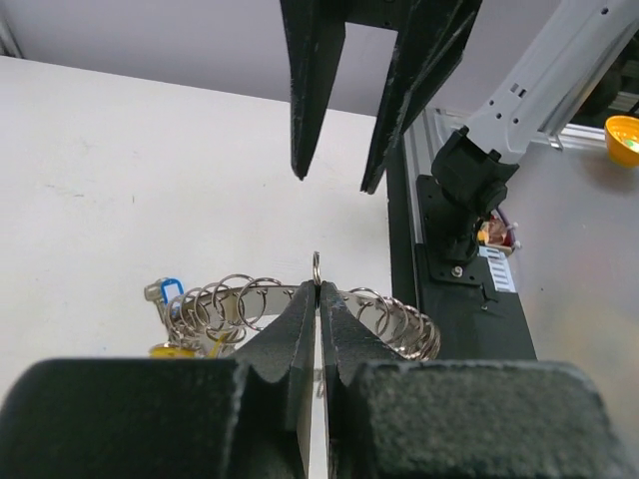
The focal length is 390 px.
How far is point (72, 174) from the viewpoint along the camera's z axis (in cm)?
52.7

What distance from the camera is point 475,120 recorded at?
0.43 meters

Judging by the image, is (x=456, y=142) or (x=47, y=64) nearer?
(x=456, y=142)

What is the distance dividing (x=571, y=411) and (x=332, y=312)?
0.08 m

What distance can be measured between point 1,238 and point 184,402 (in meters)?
0.55

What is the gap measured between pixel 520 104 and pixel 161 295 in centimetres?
43.0

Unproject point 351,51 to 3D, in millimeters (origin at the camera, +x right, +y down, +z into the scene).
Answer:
(53, -344, 690)

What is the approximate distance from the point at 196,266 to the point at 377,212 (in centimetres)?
26.1

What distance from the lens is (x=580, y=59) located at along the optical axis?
35.8 cm

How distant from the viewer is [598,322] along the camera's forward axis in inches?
19.45

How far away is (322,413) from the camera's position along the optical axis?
382 millimetres

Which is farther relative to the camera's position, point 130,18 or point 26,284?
point 130,18

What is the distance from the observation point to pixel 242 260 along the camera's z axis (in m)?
0.48

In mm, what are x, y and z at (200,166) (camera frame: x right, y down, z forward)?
(-178, -116, 570)

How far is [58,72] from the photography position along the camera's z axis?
2.182 feet

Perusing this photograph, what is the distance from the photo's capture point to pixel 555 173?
26.93 inches

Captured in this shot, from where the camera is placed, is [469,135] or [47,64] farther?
[47,64]
